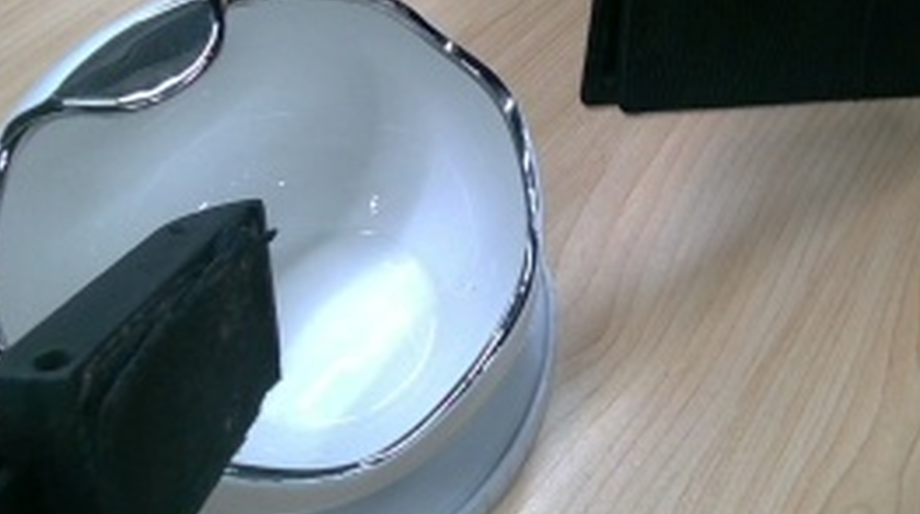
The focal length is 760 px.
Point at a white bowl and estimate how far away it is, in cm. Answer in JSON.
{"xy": [274, 92], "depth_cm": 22.6}
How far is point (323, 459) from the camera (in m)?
0.213
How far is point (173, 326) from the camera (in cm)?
7.0
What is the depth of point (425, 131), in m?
0.243
